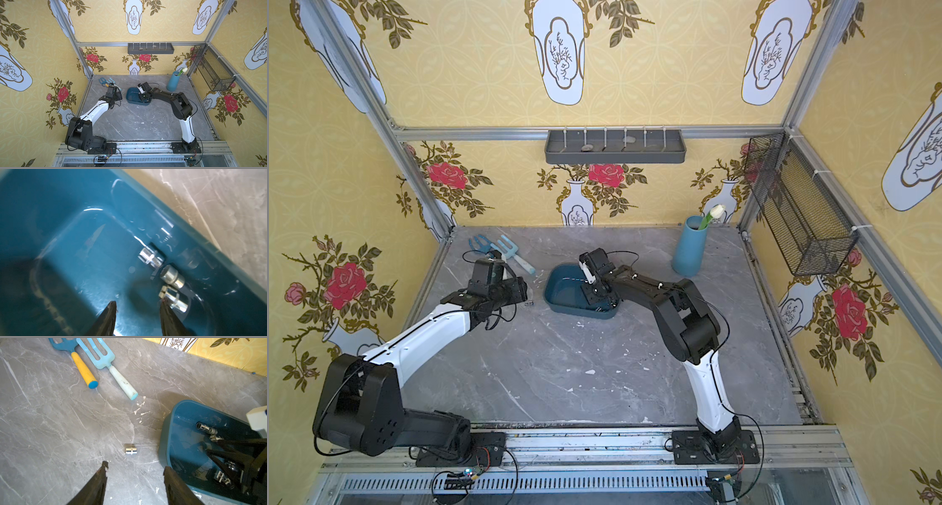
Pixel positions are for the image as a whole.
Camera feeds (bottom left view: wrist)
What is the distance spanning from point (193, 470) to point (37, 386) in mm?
416

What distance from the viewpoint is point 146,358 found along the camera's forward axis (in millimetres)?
306

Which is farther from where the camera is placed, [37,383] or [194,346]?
[194,346]

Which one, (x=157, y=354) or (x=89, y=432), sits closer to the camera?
(x=89, y=432)

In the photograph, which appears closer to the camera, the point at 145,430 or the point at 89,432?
the point at 89,432

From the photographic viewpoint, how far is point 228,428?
25.0cm

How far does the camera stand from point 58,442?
193mm

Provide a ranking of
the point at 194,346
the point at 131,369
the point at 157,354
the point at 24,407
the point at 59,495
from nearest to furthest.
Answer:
the point at 59,495
the point at 24,407
the point at 131,369
the point at 157,354
the point at 194,346

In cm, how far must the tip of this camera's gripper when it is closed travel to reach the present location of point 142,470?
13.0

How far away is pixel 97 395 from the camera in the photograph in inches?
9.39

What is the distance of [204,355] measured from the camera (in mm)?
386

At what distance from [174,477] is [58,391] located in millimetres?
279

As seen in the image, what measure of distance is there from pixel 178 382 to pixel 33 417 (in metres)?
0.392

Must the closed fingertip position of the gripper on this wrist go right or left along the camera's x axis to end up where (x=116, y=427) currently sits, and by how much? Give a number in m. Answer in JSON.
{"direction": "left", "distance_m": 0.042}

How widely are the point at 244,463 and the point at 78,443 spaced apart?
1.036 feet

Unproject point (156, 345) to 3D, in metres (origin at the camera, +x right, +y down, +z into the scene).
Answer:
(0.081, -0.247, 0.335)

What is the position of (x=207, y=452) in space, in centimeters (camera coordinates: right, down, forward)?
(17.6, 7.5, 22.1)

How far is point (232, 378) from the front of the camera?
371 mm

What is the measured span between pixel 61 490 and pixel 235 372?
2.201 ft

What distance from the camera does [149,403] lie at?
26.1 centimetres

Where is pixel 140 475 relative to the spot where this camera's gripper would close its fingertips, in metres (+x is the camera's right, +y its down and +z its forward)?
(0.013, 0.066, 0.112)

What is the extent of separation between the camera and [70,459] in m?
0.190

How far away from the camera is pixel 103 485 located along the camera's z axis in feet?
0.295

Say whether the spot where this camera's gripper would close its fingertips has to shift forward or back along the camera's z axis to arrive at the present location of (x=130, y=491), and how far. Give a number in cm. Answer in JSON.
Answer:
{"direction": "forward", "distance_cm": 10.0}

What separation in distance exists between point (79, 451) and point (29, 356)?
0.847 ft

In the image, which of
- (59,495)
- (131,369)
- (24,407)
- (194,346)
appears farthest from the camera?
(194,346)

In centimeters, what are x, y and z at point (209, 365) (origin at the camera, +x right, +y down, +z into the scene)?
(29.5, -19.9, 36.5)
